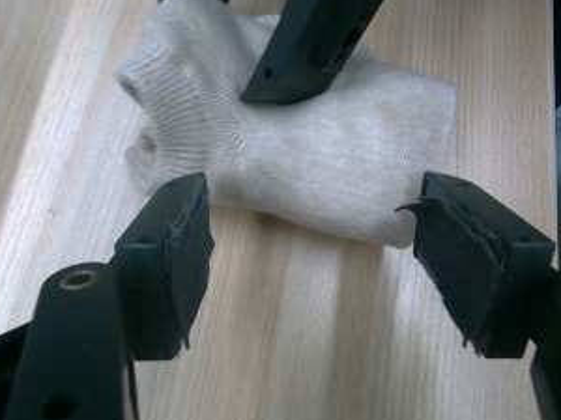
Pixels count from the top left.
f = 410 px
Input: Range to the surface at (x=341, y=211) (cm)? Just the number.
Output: 10.6
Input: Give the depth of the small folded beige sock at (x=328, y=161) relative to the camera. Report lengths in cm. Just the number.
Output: 10.5
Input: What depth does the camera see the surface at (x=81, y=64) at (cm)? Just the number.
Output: 14.4
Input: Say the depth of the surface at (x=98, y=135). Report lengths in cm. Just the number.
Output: 13.7
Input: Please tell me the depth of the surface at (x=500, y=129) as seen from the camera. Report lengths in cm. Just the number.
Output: 13.7
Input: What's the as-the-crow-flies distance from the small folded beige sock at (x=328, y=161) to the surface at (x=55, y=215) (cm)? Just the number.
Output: 8.9
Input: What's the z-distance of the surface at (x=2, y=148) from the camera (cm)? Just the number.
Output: 13.6
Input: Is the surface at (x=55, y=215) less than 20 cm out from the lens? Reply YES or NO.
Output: YES.
